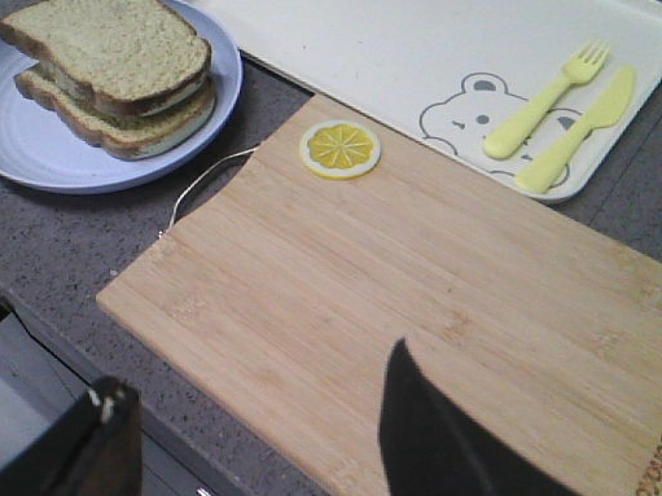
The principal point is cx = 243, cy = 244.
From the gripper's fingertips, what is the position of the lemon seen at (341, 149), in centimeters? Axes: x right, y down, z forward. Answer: (6.8, -10.0, 34.3)
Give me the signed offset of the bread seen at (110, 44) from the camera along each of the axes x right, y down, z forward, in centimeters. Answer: (-9.9, -14.9, 47.8)
